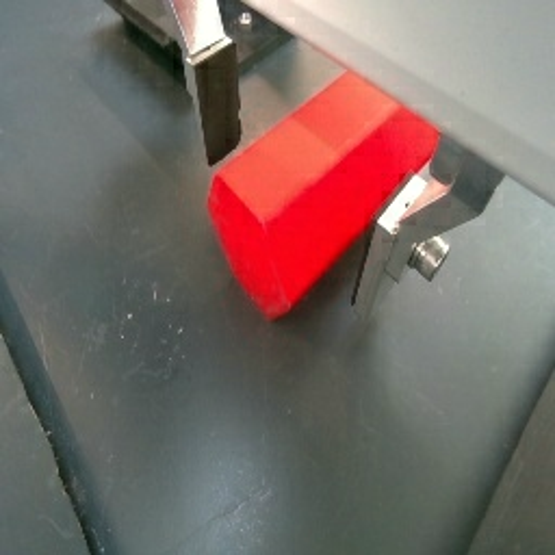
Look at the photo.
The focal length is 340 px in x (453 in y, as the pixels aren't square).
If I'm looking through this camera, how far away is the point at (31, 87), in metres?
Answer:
0.233
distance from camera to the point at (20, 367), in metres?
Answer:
0.139
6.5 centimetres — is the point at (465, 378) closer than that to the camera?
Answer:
No
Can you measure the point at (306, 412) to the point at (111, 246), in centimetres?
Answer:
11.2
